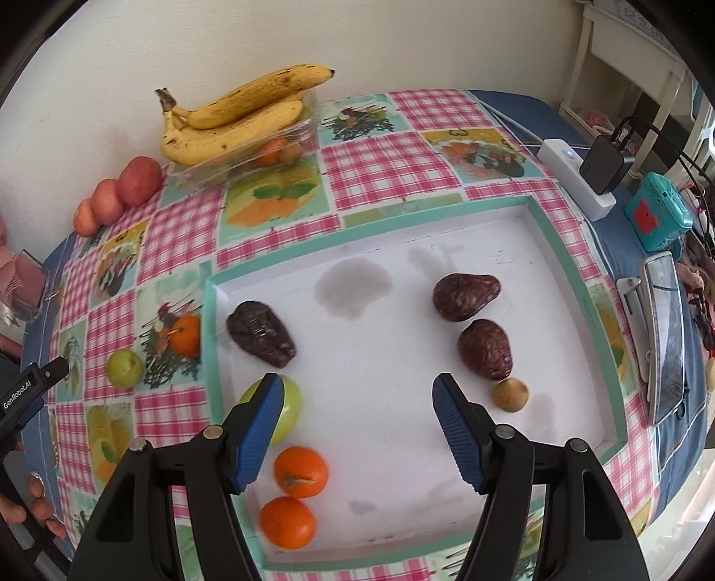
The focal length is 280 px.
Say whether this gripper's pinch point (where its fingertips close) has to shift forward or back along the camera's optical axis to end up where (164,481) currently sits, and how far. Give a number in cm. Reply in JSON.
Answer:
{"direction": "back", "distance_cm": 7.3}

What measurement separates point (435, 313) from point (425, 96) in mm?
340

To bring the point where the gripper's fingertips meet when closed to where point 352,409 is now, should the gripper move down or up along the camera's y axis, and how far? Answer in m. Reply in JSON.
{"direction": "down", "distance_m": 0.031}

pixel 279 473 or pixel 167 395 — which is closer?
pixel 279 473

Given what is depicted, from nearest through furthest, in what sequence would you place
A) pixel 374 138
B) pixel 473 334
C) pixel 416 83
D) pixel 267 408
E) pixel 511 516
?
pixel 511 516 → pixel 267 408 → pixel 473 334 → pixel 374 138 → pixel 416 83

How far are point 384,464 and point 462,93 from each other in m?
0.487

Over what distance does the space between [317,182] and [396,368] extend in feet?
0.625

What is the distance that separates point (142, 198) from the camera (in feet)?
0.949

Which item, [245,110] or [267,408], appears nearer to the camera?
[267,408]

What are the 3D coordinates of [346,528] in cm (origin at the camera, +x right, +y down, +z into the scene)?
(-0.7, 15.3, 14.4)

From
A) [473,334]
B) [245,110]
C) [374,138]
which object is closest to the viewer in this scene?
[473,334]

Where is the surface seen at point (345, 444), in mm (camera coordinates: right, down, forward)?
(-7, 91, 166)

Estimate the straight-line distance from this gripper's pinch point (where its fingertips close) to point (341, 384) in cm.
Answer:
5.6

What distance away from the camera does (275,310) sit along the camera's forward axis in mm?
206

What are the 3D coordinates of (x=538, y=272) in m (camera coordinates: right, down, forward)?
(0.154, -0.029, 0.193)

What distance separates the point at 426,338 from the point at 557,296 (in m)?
0.123

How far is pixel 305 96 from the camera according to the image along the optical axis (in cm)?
23.9

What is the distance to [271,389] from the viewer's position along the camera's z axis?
0.322 ft

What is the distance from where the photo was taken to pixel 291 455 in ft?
0.478

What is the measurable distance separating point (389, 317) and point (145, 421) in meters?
0.243

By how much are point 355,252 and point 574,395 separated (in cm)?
21.2

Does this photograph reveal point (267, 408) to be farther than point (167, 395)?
No

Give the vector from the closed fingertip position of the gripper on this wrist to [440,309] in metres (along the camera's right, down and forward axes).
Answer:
(0.055, -0.035, 0.046)

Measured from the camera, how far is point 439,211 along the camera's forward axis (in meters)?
0.193

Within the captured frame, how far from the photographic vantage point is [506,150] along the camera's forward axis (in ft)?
0.834

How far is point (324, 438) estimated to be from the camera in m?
0.169

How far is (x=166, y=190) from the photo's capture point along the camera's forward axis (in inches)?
11.93
